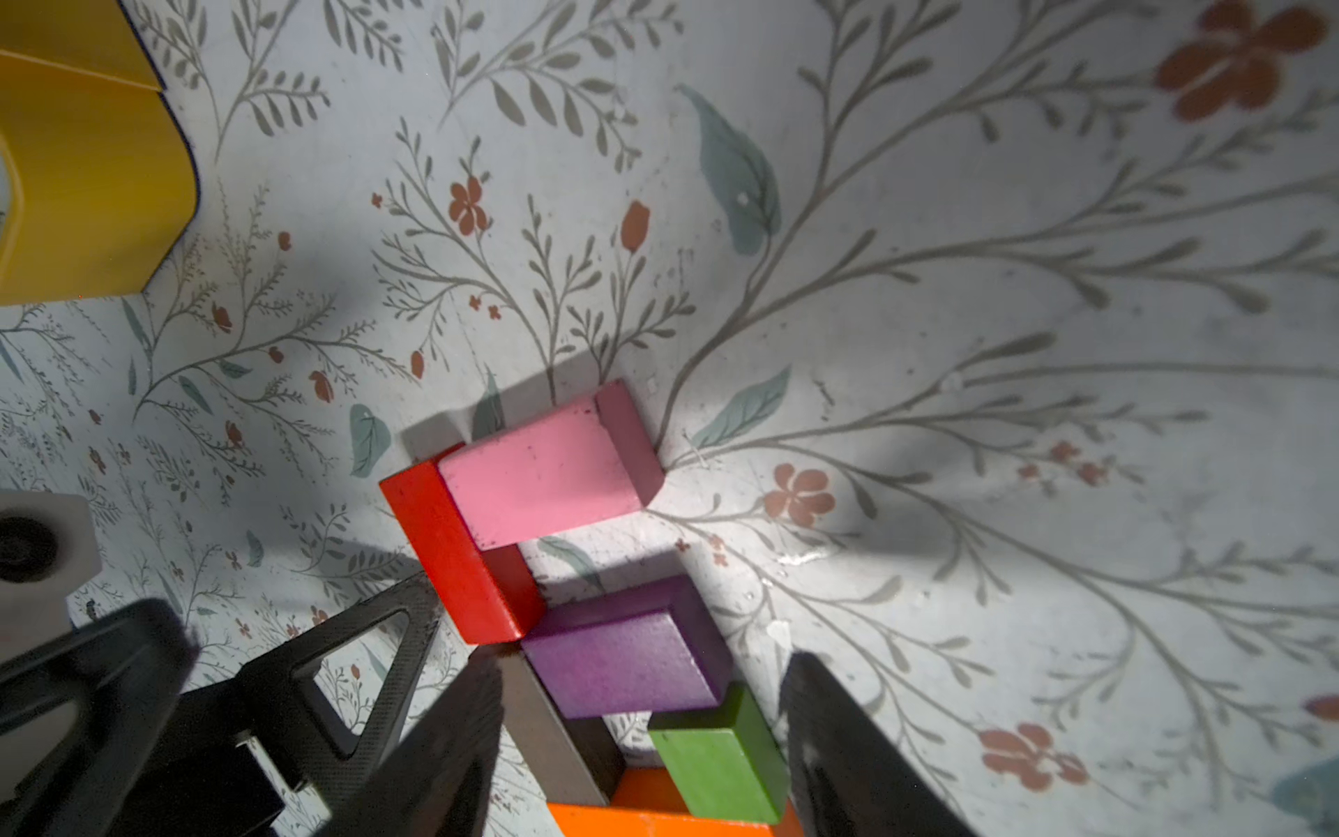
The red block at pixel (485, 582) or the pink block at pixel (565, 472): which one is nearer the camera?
pink block
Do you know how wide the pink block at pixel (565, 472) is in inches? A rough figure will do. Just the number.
1
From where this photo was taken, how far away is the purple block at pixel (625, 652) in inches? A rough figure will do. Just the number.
5
